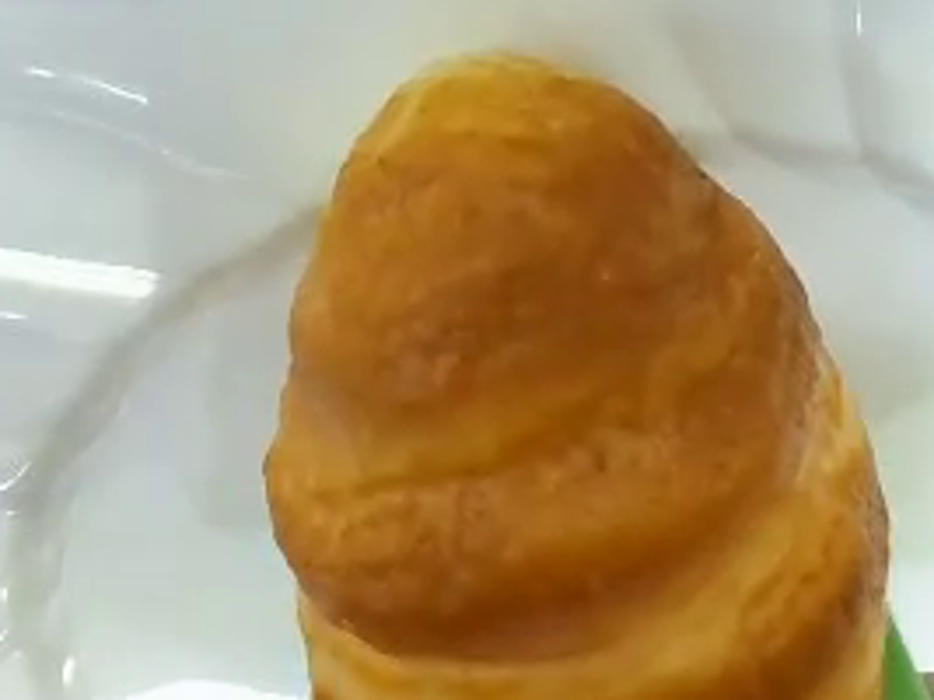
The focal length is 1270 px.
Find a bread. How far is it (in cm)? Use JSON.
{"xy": [575, 505], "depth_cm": 9.3}
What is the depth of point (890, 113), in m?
0.11
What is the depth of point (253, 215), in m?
0.11
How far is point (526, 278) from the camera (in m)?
0.09
